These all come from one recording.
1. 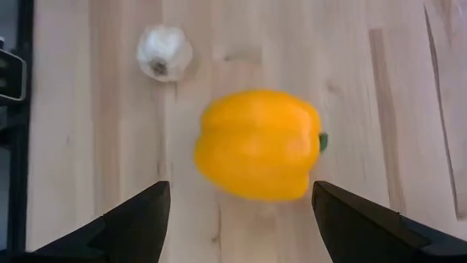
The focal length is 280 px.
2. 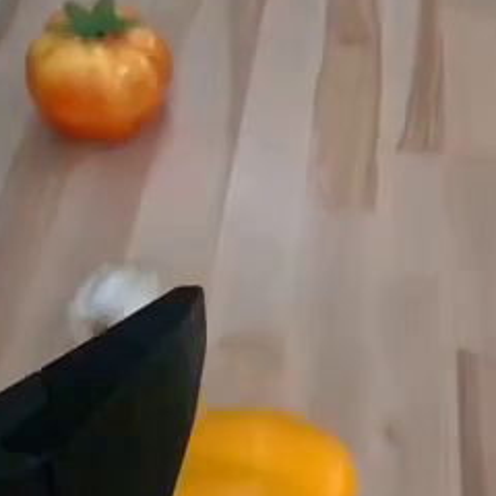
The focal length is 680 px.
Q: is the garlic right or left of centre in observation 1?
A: Left
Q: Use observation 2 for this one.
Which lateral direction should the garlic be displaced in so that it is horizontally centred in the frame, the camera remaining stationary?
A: Right
